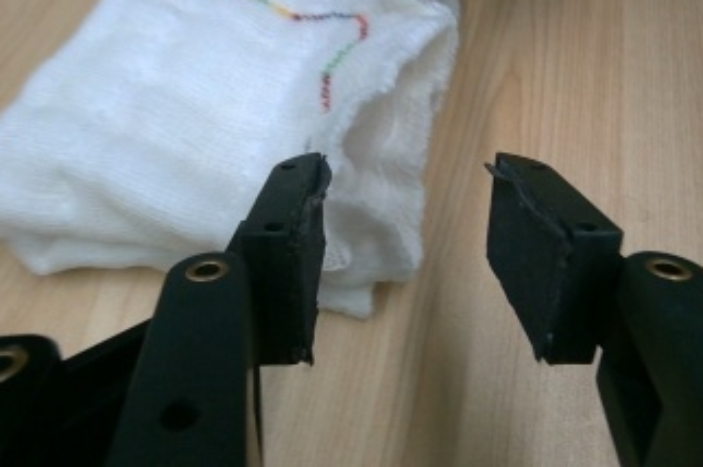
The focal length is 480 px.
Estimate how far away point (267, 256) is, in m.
0.077
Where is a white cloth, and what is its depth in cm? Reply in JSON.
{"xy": [241, 62], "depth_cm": 15.6}
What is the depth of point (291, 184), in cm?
9.0
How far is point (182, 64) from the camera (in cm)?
15.3
